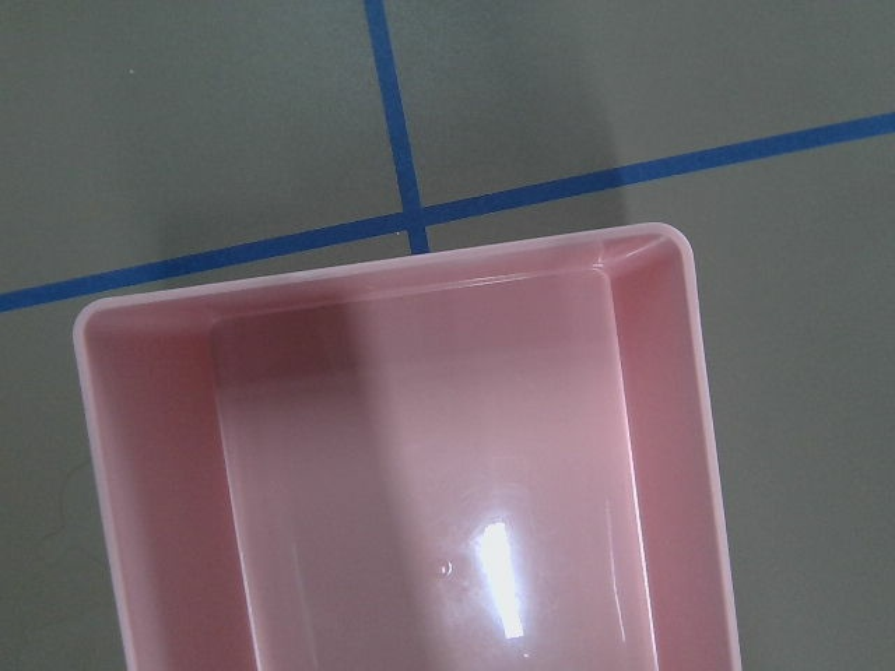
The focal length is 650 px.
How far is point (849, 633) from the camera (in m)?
0.352
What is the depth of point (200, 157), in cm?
35.4
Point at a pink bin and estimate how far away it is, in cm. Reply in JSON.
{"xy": [437, 462], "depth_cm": 35.4}
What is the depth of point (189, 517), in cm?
31.8
